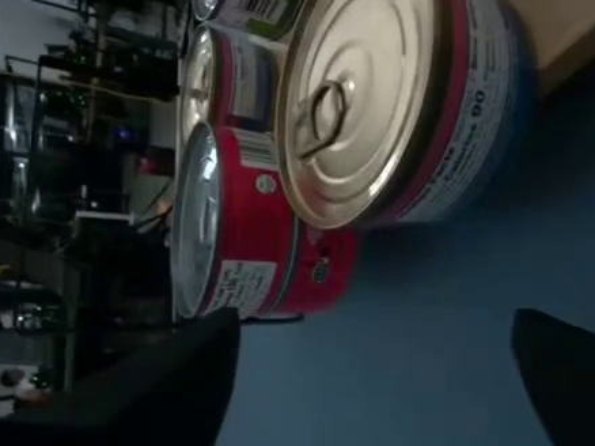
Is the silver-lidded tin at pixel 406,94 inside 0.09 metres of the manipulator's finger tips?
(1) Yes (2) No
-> (1)
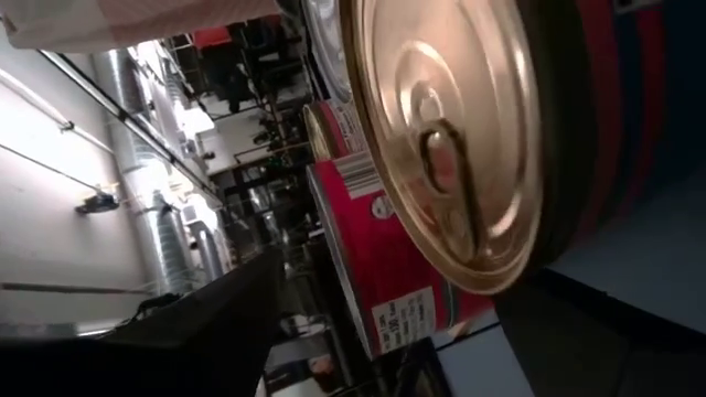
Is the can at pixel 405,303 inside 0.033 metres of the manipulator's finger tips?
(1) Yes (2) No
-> (1)
